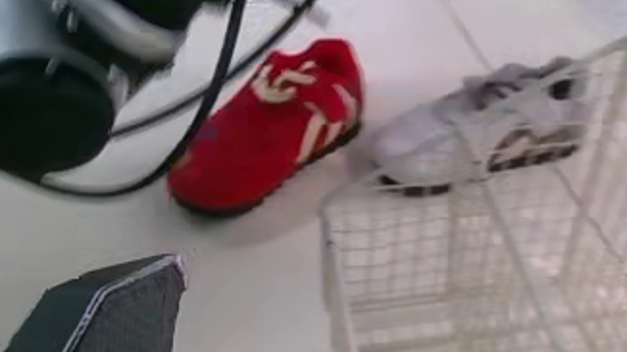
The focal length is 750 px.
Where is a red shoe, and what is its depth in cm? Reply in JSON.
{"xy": [260, 114], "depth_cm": 48.9}
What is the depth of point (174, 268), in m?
0.10
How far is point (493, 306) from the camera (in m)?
0.43
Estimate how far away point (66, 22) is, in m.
0.29
